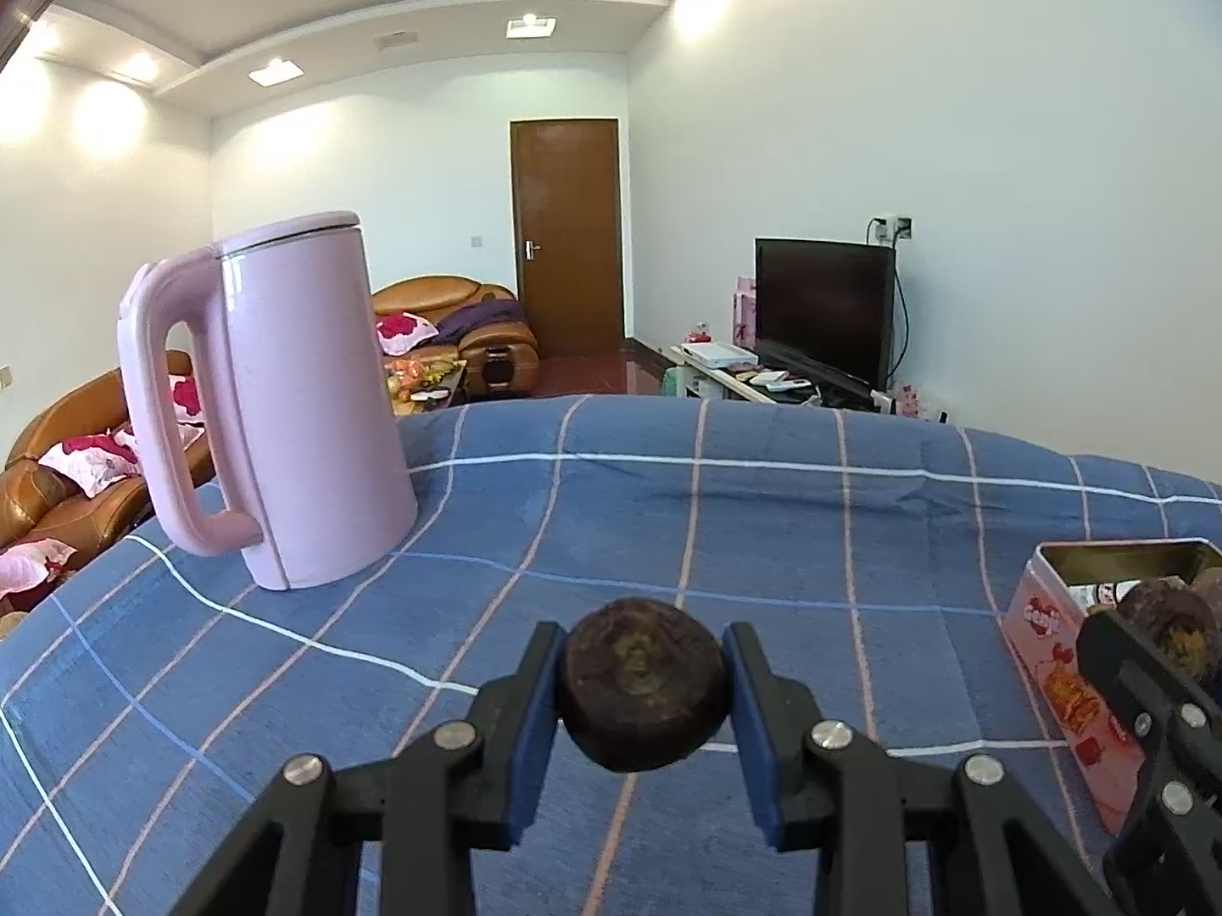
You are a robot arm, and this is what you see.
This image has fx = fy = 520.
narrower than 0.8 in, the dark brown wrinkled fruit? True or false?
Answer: False
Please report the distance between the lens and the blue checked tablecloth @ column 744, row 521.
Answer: Around 11.6 in
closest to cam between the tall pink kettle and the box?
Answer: The box
